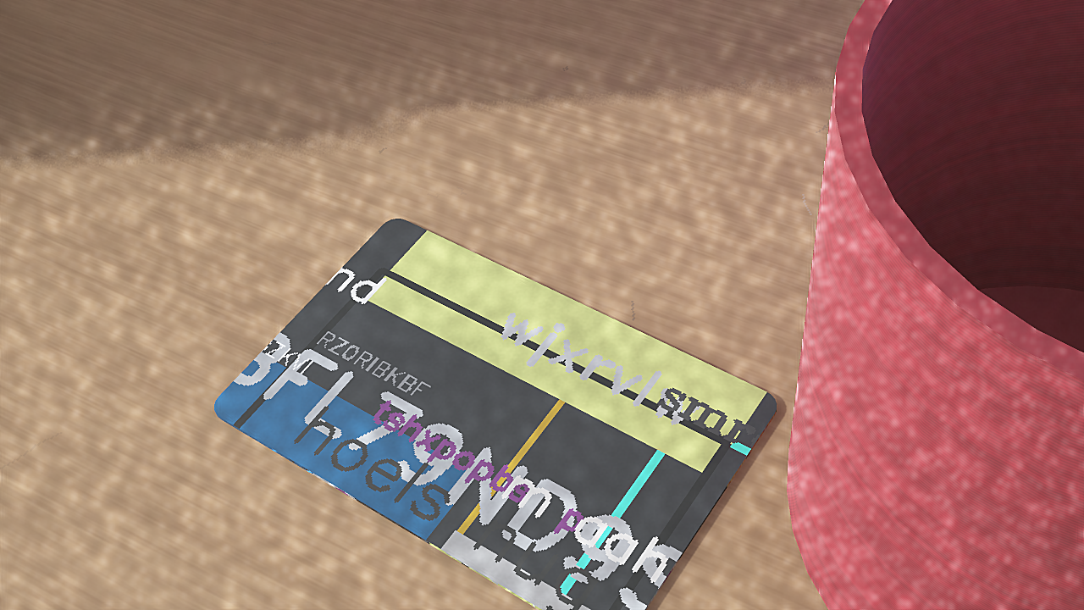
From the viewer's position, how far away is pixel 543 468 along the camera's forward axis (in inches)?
8.58

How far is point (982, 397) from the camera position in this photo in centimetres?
13.4

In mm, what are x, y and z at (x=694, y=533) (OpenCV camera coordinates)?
(24, 37, 208)

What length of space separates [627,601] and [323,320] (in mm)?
80

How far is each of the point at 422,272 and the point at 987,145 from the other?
10.4 cm

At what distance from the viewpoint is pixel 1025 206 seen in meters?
0.21

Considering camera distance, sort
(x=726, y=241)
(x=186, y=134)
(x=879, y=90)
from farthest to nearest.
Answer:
(x=186, y=134)
(x=726, y=241)
(x=879, y=90)

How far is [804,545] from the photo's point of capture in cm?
20.2

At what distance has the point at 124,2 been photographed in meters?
0.31

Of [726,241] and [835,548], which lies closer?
[835,548]

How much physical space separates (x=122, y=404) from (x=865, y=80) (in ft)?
0.47

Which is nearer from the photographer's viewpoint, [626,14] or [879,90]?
[879,90]

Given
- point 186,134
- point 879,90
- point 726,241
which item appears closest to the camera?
point 879,90

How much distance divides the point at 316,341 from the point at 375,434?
2.4cm

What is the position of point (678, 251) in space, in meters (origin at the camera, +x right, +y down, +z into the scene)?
(0.026, -0.010, 0.246)

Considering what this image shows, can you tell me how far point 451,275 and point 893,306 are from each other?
4.71 inches

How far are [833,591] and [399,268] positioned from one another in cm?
10.2

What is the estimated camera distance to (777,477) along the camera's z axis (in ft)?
0.70

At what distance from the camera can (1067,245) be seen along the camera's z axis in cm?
22.0

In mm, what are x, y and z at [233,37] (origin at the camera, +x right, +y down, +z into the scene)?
(-70, -61, 297)

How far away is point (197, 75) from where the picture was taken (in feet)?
0.95

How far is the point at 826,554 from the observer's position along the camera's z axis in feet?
0.63

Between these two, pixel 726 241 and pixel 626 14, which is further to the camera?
pixel 626 14
